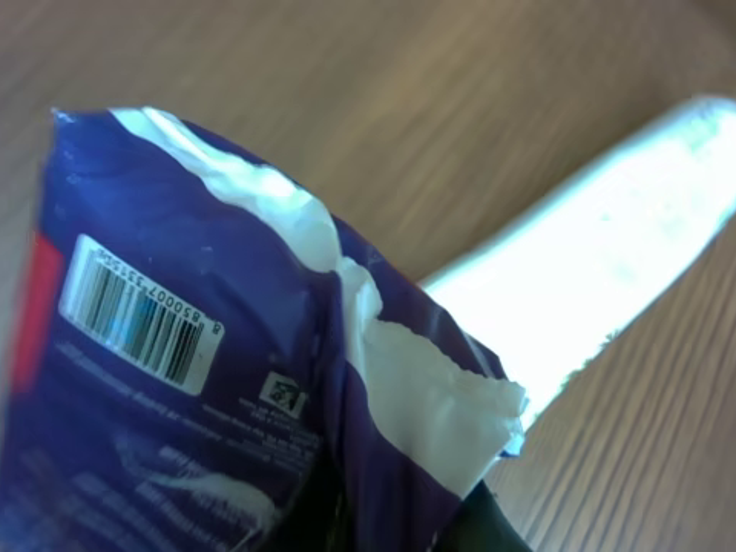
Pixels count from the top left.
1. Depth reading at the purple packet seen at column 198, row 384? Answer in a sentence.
Along the camera's viewing axis, the purple packet seen at column 198, row 384 is 0.156 m out.
